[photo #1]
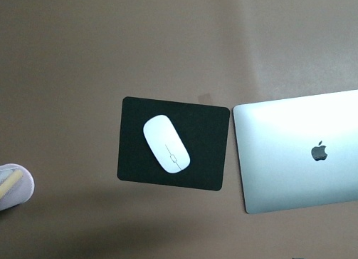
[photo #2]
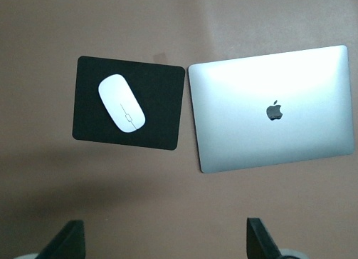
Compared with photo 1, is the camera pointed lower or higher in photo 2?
lower
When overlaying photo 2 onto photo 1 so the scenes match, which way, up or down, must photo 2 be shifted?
down
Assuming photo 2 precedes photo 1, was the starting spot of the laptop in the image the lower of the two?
no
